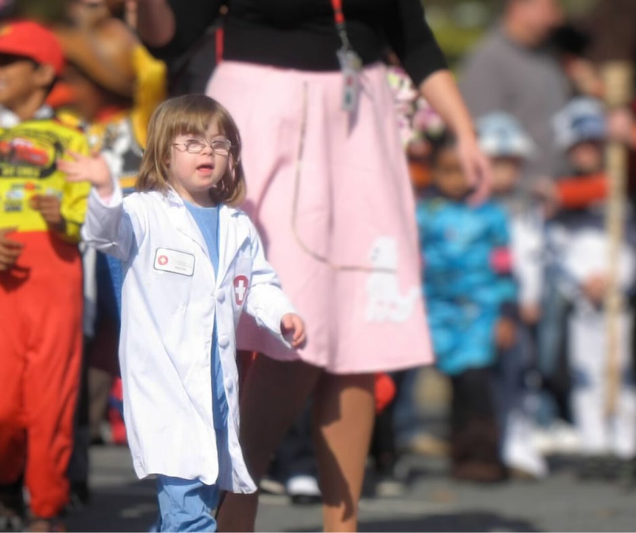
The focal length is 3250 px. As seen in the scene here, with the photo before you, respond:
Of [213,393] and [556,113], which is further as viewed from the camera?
[556,113]

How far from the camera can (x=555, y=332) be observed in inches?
735

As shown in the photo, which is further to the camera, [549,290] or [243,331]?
[549,290]

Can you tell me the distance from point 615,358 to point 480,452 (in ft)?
5.78

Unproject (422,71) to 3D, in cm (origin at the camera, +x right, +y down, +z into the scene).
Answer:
(34, -63, 1042)

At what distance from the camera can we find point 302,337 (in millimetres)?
8797

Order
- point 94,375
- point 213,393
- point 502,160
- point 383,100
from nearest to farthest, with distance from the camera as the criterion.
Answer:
point 213,393 → point 383,100 → point 94,375 → point 502,160

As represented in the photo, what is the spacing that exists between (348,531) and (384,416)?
6122mm

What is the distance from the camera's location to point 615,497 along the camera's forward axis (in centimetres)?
1518

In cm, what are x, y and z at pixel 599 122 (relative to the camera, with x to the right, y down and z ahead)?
(166, -84, 1909)

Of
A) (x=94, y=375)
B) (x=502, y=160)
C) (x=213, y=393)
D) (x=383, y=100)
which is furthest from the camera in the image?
(x=502, y=160)

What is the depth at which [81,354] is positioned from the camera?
11.1m

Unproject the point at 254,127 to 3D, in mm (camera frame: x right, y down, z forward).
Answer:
(-192, -421, 9844)

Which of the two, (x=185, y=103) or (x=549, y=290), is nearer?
(x=185, y=103)

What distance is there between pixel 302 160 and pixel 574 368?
29.0 ft

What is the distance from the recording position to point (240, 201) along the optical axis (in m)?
9.12

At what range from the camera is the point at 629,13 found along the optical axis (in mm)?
26937

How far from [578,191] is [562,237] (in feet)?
1.05

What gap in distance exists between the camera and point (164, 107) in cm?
898

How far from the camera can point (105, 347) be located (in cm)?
1191

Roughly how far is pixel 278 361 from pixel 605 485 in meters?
6.67

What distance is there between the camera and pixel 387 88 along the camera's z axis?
10461 mm

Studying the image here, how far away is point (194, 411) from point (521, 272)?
974 cm
